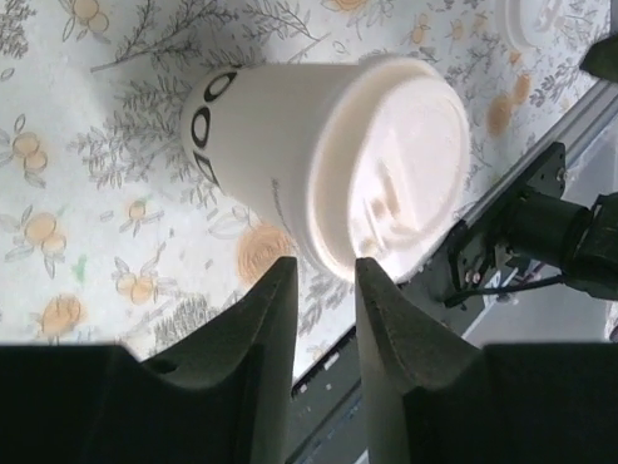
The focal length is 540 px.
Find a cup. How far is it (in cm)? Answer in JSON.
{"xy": [331, 142], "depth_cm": 17.6}
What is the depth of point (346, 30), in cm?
32.3
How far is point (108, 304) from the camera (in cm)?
26.1
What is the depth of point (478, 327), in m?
0.551
